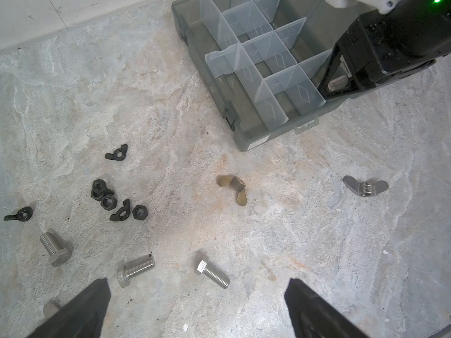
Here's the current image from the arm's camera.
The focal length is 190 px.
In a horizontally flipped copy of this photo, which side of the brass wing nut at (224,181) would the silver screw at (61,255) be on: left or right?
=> Right
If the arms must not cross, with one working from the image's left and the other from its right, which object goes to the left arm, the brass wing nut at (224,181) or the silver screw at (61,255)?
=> The silver screw
